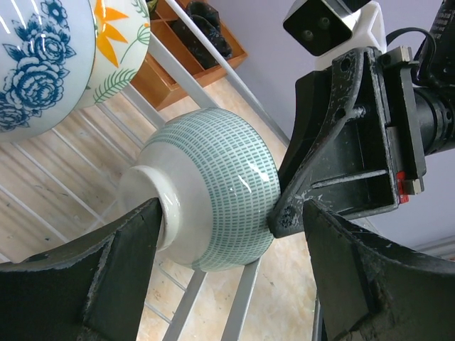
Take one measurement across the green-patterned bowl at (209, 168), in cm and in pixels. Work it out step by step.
True size ≈ 9.6 cm
Edges: (152, 135), (265, 250)
Apparent size = √((265 - 152)² + (250 - 135)²) = 161 px
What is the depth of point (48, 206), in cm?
21.3
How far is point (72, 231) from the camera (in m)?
0.22
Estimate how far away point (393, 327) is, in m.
0.07
